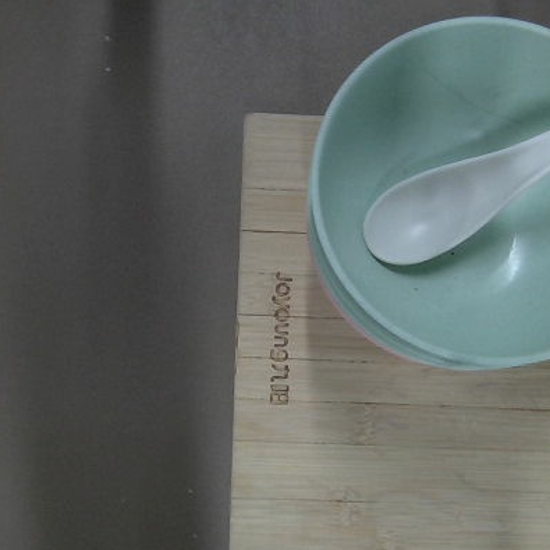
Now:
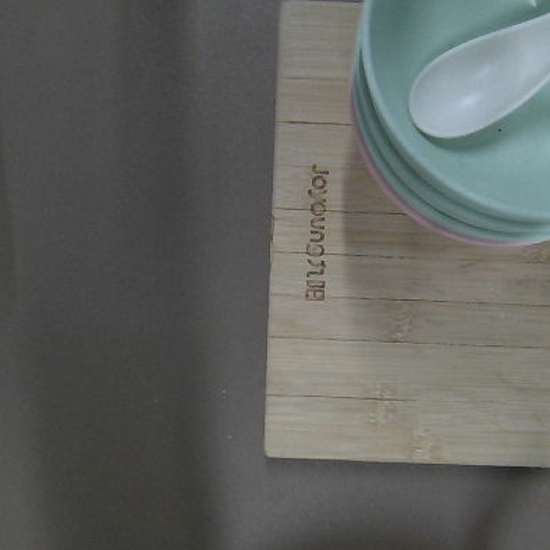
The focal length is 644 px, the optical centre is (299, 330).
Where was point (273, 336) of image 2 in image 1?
[238, 439]
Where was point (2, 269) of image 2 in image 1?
out of view
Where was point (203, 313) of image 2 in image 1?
[170, 415]
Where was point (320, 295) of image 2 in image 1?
[285, 399]
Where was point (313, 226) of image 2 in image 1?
[277, 331]
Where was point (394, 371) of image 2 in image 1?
[358, 473]
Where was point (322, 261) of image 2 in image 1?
[286, 365]
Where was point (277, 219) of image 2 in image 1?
[241, 325]
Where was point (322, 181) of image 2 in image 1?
[286, 288]
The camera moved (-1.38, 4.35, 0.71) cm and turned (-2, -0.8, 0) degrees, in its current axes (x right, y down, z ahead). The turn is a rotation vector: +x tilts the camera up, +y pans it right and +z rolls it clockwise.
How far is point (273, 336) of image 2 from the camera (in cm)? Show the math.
Match in image 1: (238, 439)
Lens distortion: small
Corrected for the turn = (238, 439) rotated by (2, 0.8, 0) degrees = (247, 416)
Parallax in y = 416 − 336 = 80 px
Pixels from centre = 416 − 330 = 86 px
Depth = (focal length × move down − pixels from centre × move ahead) ÷ parallax = (644 × 4.35 − 86 × 0.71) ÷ 80 = (2801.4 − 61.06) ÷ 80 = 2740.34 ÷ 80 = 34.3 cm
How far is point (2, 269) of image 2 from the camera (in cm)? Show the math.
Match in image 1: out of view, so can't triangulate
Depth ≈ 34.7 cm
